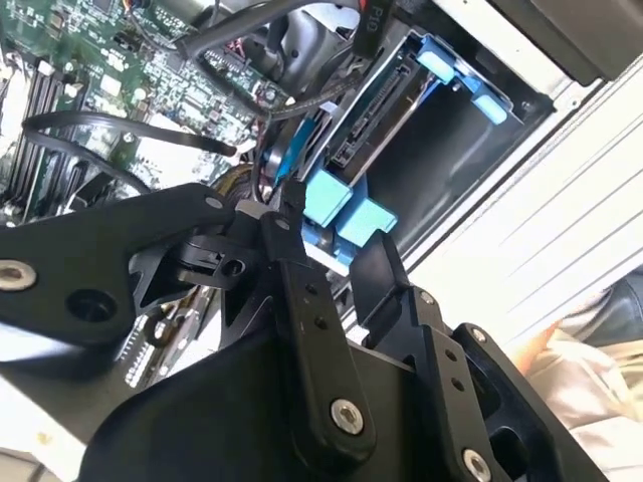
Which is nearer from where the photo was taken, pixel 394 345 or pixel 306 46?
pixel 394 345

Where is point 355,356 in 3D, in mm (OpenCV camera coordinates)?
(8, 26, 87)

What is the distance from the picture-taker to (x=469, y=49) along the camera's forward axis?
167mm

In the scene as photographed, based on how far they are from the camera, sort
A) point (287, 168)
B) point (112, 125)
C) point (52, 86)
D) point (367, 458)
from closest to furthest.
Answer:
point (367, 458) → point (112, 125) → point (287, 168) → point (52, 86)

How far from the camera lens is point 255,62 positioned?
0.299m

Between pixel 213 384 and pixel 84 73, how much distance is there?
32.7cm

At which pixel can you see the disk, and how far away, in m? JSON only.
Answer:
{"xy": [387, 116], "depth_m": 0.185}

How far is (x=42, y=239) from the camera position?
69mm

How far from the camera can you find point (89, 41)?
29.2 centimetres

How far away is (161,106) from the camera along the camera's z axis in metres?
0.316

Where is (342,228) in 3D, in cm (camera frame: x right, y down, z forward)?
(1.2, -0.6, 21.4)

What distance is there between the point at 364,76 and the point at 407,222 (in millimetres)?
85

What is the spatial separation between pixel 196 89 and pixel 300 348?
0.288 metres

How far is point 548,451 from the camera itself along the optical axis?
8.4cm

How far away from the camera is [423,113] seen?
0.299 meters

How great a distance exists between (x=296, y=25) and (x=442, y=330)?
265mm

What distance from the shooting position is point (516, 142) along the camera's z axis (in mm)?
176

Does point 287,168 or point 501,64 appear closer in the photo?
point 501,64
